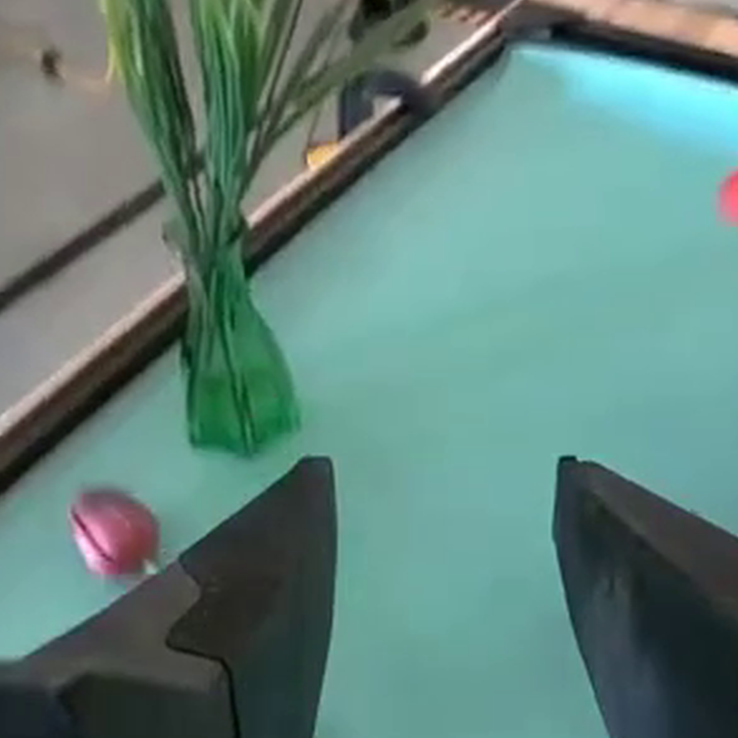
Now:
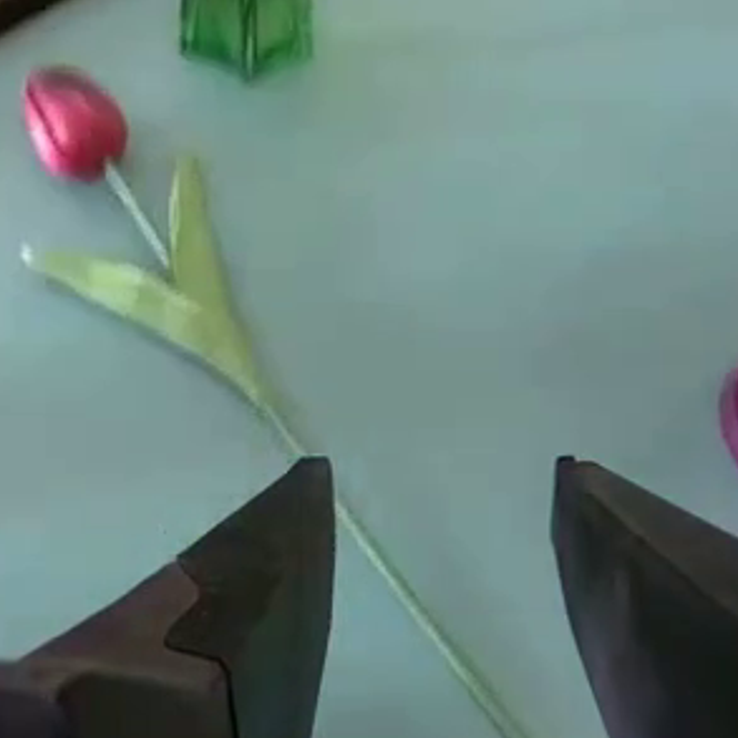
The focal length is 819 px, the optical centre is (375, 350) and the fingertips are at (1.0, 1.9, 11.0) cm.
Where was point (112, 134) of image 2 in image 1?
[147, 537]
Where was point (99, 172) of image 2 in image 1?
[139, 568]
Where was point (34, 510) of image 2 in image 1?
out of view
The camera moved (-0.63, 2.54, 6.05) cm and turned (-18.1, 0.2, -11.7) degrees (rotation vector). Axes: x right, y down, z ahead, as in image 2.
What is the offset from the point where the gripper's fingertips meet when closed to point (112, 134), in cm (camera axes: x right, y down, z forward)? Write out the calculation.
In image 1: (147, 537)
Lens distortion: small
With the camera's turn undone = (147, 537) rotated by (18.1, -0.2, 11.7) degrees = (140, 227)
Disparity in y = 227 - 134 = 93 px
Pixels from centre = 227 - 350 = -123 px
Depth = (focal length * move down - pixels from centre * move ahead) / disparity = (819 * 2.54 - (-123) * 6.05) / 93 = (2080.26 - (-744.15)) / 93 = 2824.41 / 93 = 30.4 cm
Right of the camera = (x - centre x) * depth / focal length = (112 - 375) * 30.4 / 819 = -9.8 cm
Down from the camera = (y - centre y) * depth / focal length = (134 - 350) * 30.4 / 819 = -8.0 cm
From the fingertips = (right, down, depth) - fingertips = (-9.8, -8.0, 30.4) - (1.0, 1.9, 11.0) = (-10.8, -9.9, 19.4) cm
If I closed now, would that point be between the fingertips? no
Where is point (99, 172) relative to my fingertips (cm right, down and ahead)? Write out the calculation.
In image 1: (139, 568)
Lens distortion: small
With the camera's turn undone = (139, 568) rotated by (18.1, -0.2, 11.7) degrees = (129, 255)
Disparity in y = 255 - 172 = 83 px
Pixels from centre = 255 - 350 = -95 px
Depth = (focal length * move down - pixels from centre * move ahead) / disparity = (819 * 2.54 - (-95) * 6.05) / 83 = (2080.26 - (-574.75)) / 83 = 2655.01 / 83 = 32.0 cm
Right of the camera = (x - centre x) * depth / focal length = (99 - 375) * 32.0 / 819 = -10.8 cm
Down from the camera = (y - centre y) * depth / focal length = (172 - 350) * 32.0 / 819 = -7.0 cm
From the fingertips = (right, down, depth) - fingertips = (-10.8, -7.0, 32.0) - (1.0, 1.9, 11.0) = (-11.8, -8.9, 21.0) cm
If I closed now, would that point be between the fingertips? no
